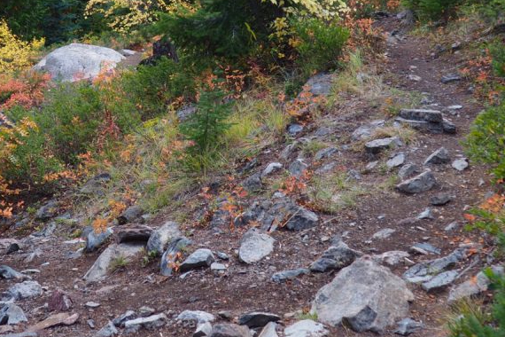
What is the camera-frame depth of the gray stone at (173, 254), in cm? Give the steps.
Edge pixels: (181, 236), (164, 276)
Physical size parallel to the image plane ≈ 37.4 cm
Apparent size = √((181 - 164)² + (276 - 236)²) = 43 px
Focal length ≈ 580 px
Depth = focal length × physical size / apparent size = 580 × 37.4 / 43 = 504.5 cm
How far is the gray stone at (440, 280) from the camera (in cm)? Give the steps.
Edge pixels: (423, 289), (458, 271)
Physical size parallel to the image plane ≈ 25.6 cm
Apparent size = √((458 - 423)² + (289 - 271)²) = 39 px
Depth = focal length × physical size / apparent size = 580 × 25.6 / 39 = 380.7 cm
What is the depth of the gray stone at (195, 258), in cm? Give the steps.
Edge pixels: (179, 266), (215, 257)
Physical size parallel to the image plane ≈ 30.9 cm
Apparent size = √((215 - 179)² + (266 - 257)²) = 37 px
Depth = focal length × physical size / apparent size = 580 × 30.9 / 37 = 484.4 cm
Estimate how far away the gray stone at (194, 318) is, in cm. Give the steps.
Edge pixels: (176, 315), (214, 321)
Physical size parallel to the image plane ≈ 26.0 cm
Apparent size = √((214 - 176)² + (321 - 315)²) = 38 px
Depth = focal length × physical size / apparent size = 580 × 26.0 / 38 = 396.8 cm
